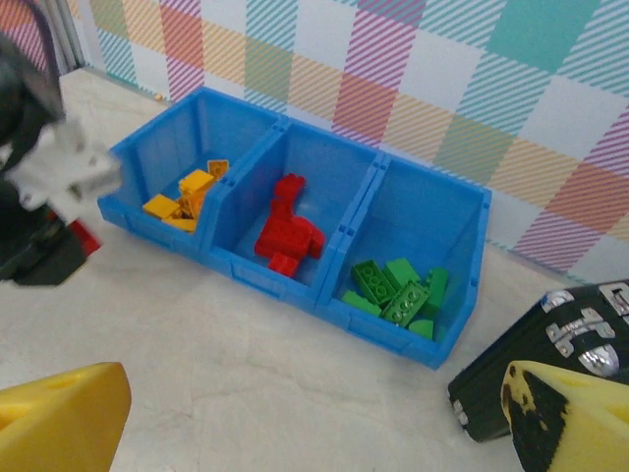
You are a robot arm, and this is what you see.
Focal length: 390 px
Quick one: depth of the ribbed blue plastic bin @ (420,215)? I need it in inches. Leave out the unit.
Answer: 22.4
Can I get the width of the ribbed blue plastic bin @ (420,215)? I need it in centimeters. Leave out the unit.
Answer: 15.1
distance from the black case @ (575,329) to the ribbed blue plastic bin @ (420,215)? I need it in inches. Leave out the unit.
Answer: 12.6
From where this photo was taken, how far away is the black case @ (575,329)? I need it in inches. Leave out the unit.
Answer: 10.5
